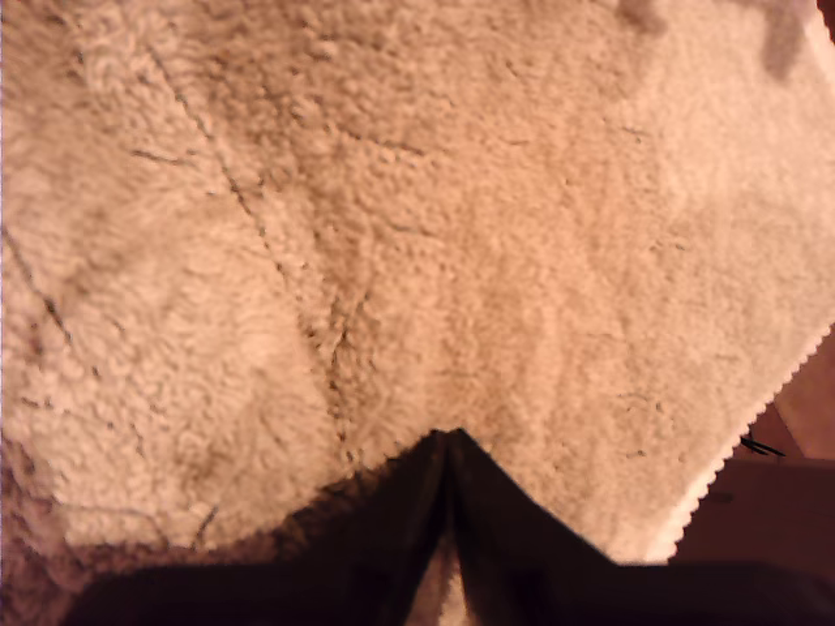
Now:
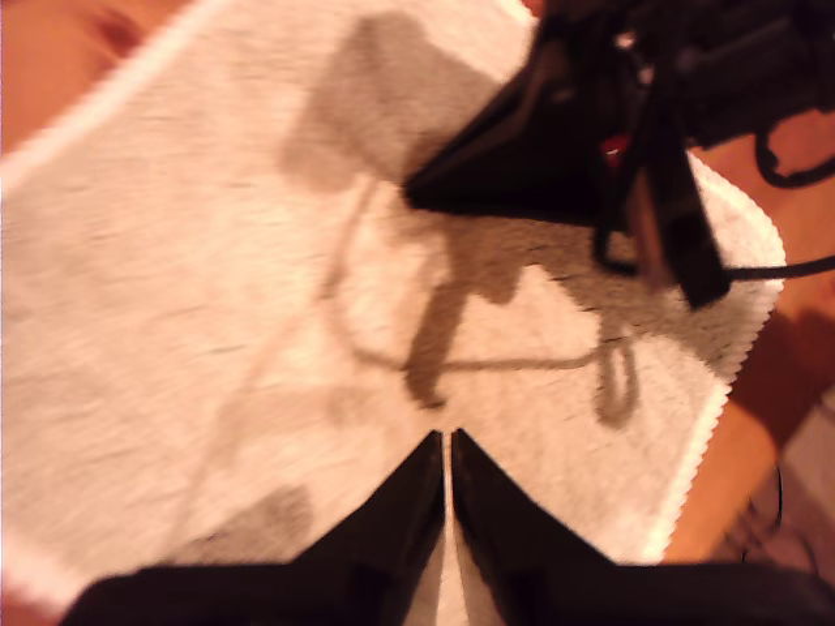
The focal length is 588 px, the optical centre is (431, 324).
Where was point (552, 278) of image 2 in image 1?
out of view
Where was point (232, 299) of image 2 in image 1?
out of view
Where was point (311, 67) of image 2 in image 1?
out of view
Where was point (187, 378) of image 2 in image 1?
out of view
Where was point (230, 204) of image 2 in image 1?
out of view
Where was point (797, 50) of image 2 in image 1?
moved
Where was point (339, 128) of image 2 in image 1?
out of view
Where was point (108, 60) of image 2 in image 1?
out of view
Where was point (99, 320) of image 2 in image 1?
out of view
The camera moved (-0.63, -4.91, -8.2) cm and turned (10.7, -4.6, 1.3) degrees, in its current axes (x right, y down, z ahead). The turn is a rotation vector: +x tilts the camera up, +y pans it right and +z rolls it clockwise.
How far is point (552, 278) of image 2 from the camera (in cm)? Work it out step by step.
Same point in image 1: out of view, so can't triangulate
Depth: about 24.8 cm
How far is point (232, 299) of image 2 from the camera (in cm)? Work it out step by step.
Same point in image 1: out of view, so can't triangulate
Depth: about 19.8 cm
